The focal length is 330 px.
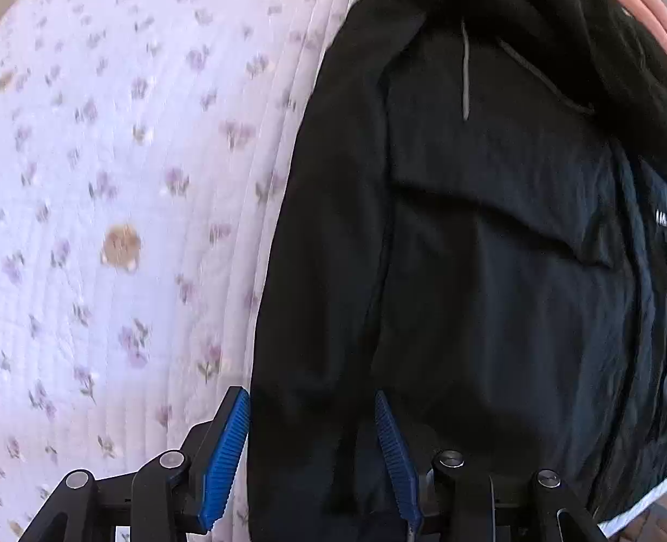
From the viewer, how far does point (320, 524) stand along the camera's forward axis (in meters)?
0.152

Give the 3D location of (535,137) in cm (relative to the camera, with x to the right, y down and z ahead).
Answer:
(16.1, -11.0, 21.6)

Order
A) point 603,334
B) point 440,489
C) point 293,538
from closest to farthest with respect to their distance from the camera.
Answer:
point 440,489
point 293,538
point 603,334

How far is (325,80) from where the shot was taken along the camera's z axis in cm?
19.8

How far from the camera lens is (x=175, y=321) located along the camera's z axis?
7.49 inches

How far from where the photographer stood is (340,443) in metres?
0.162

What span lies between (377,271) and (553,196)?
0.161 metres

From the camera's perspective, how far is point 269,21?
9.05 inches

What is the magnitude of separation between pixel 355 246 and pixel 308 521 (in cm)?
15.8

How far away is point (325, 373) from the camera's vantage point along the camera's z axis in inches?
6.46

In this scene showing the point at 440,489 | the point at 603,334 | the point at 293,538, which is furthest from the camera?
the point at 603,334

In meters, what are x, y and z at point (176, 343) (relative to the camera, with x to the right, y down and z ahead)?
(-0.098, 0.044, 0.189)

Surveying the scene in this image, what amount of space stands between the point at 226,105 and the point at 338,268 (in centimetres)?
15.1

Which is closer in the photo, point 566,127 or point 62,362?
point 62,362

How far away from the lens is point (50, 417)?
0.520 ft

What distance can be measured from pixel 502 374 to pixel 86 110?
0.353m

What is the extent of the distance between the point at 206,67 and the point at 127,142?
0.276ft

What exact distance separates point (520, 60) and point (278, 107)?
229 mm

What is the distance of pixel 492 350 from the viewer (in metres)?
0.175

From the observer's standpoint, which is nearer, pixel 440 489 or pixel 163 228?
pixel 440 489

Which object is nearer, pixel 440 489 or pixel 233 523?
pixel 440 489

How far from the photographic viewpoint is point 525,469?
172 mm

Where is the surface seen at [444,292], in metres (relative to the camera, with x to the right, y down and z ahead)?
(0.062, 0.011, 0.179)
